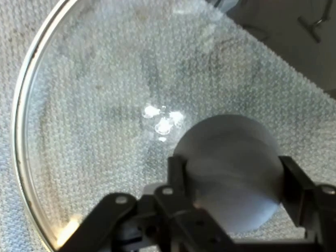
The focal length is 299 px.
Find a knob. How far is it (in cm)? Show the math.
Location: (236, 142)
Edges: (212, 116), (258, 227)
Apparent size = sqrt((258 - 212)**2 + (227 - 116)**2) = 120 px
True size ~ 6.4 cm
Distance = focal length * true size / apparent size = 299 * 6.4 / 120 = 15.9 cm
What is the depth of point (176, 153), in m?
0.169
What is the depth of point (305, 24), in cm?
19.0
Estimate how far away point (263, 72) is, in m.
0.198
